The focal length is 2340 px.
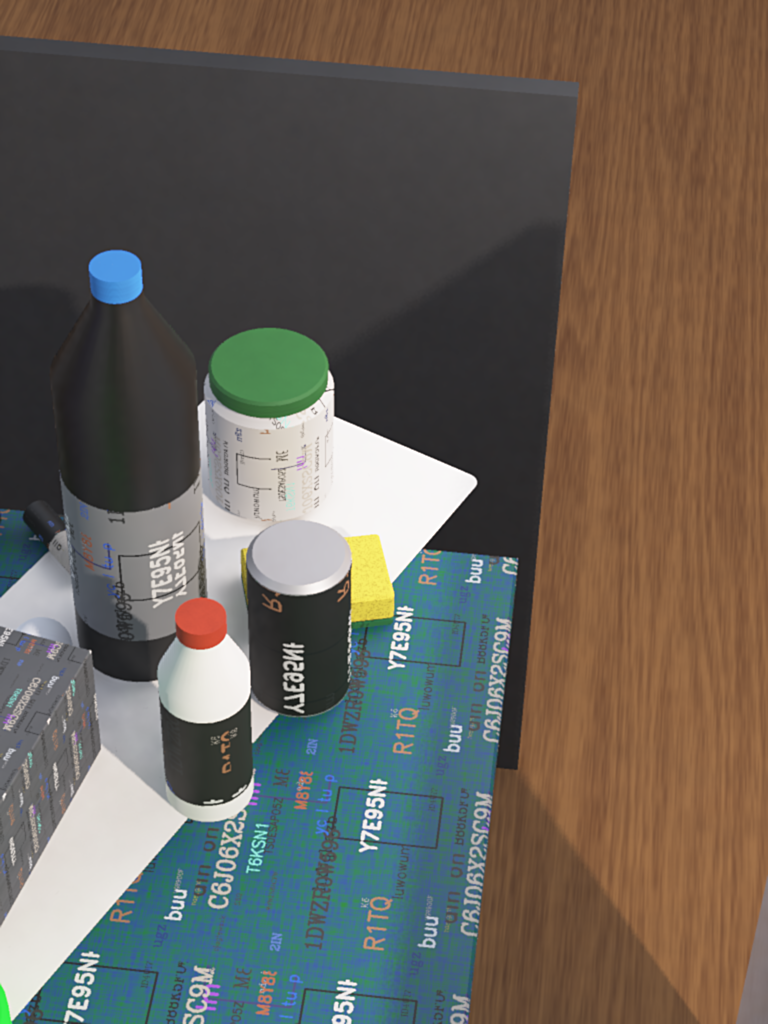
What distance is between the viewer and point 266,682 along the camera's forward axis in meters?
1.501

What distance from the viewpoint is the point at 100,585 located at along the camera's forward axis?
1.482 metres

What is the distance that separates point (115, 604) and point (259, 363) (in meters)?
0.213

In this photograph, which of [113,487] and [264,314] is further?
[264,314]

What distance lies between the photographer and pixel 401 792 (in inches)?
58.09

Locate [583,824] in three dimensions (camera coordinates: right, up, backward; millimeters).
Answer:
(194, -304, -2272)

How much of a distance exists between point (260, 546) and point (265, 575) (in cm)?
2.6

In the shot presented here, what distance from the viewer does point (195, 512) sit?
146.8cm

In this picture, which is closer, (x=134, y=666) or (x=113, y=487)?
(x=113, y=487)

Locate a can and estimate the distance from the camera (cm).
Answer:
[299,617], 144.8 cm

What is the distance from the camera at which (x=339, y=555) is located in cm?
145.4

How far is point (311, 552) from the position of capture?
1455 millimetres

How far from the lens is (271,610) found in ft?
4.758

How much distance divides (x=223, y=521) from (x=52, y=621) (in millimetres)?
174

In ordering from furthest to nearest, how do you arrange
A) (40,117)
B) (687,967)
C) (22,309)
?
(687,967)
(22,309)
(40,117)

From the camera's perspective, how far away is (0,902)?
4.539ft

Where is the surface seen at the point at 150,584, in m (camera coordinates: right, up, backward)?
(-0.148, -0.046, -1.477)

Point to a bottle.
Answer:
(128, 472)

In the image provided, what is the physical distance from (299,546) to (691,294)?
1.504 m
